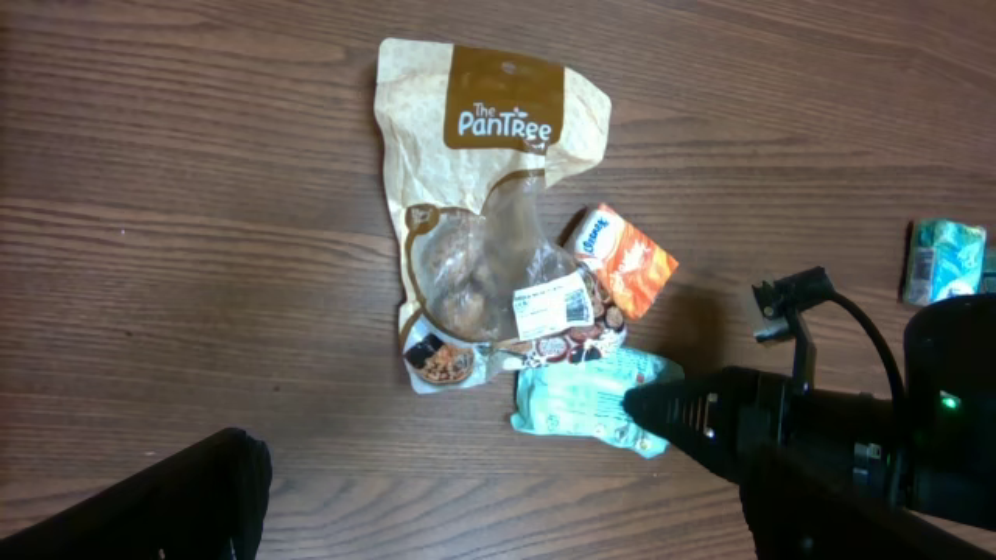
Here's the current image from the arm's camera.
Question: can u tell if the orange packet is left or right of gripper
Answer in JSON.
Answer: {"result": "right"}

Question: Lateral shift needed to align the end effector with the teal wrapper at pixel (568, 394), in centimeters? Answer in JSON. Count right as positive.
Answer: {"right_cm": 4.7}

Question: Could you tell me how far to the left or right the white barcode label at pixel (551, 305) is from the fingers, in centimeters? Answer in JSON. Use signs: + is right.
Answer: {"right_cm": 3.2}

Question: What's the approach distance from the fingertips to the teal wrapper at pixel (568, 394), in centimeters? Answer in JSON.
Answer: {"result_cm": 20.3}

